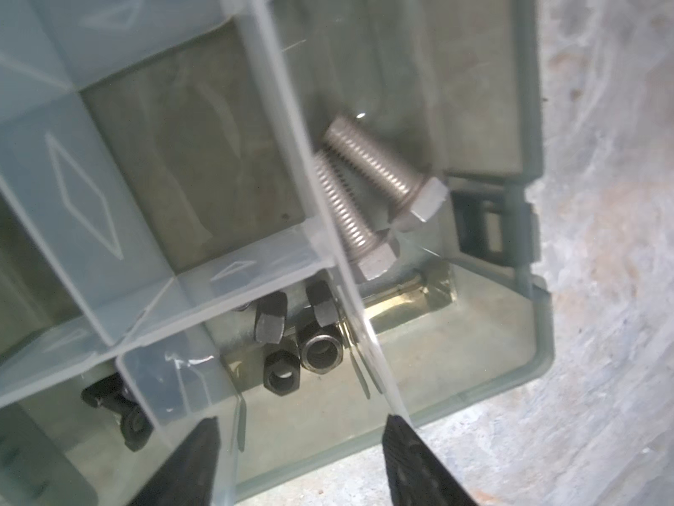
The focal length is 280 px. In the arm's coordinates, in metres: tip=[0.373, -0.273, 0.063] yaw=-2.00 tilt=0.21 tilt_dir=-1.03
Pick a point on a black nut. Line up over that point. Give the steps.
Black nut: at (282, 364)
Where the gripper would land: (286, 349)
Offset right in the picture: about -0.003 m
Offset up in the picture: about -0.005 m
Picture right, in the arm's axes = (cos(yaw), sin(yaw)) = (cos(-2.00), sin(-2.00)) = (-0.416, -0.909)
Picture up, in the arm's axes = (-sin(yaw), cos(yaw)) = (0.909, -0.416)
Move = offset right * picture right + offset up * picture up = -0.003 * (-0.416, -0.909) + (-0.005) * (0.909, -0.416) = (-0.003, 0.005) m
New position = tip + move = (0.373, -0.273) + (-0.003, 0.005) = (0.370, -0.268) m
Distance to move = sqrt((-0.003)^2 + 0.005^2) = 0.006 m
Lined up to begin with (within 0.02 m)? 0.006 < 0.02, so yes
